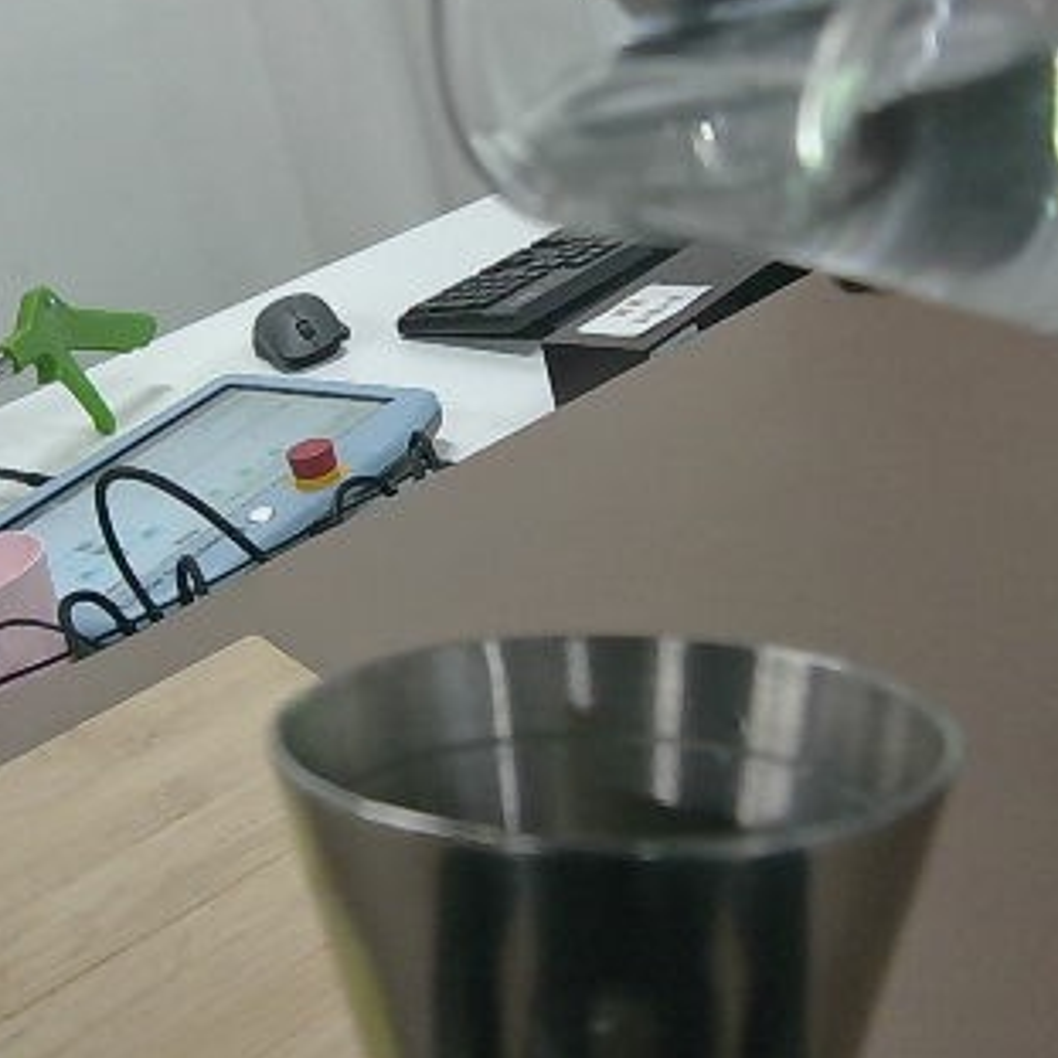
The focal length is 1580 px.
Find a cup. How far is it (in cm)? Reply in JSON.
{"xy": [614, 869], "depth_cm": 9.0}
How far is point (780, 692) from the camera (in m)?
0.122
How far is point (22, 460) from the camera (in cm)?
115.0
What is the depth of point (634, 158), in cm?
12.1
